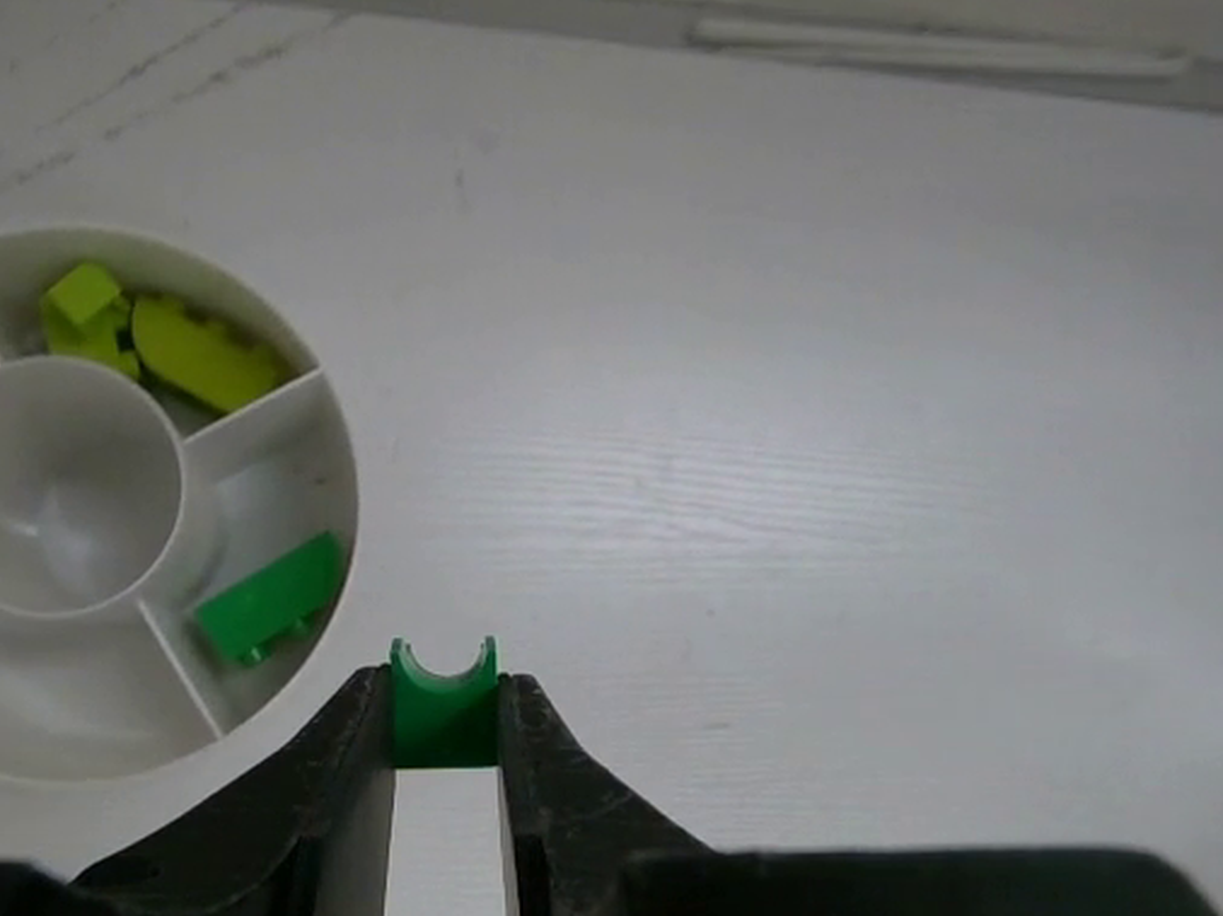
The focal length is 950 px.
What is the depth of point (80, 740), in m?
0.330
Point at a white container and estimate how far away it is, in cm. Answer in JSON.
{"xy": [83, 511], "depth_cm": 31.5}
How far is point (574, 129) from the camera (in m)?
0.373
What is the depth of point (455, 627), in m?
0.355
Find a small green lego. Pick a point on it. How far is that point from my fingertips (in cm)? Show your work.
Where the fingertips would meet: at (443, 689), depth ≈ 14.9 cm
Small green lego: at (196, 356), depth ≈ 28.5 cm
Forward = object depth − fingertip depth = 28.5 − 14.9 = 13.6 cm
Right of the fingertips ≈ -8.0 cm
Down from the fingertips ≈ -8.6 cm
Total distance = √(forward² + right² + down²) = √(13.6² + (-8.0)² + (-8.6)²) = 18.0 cm
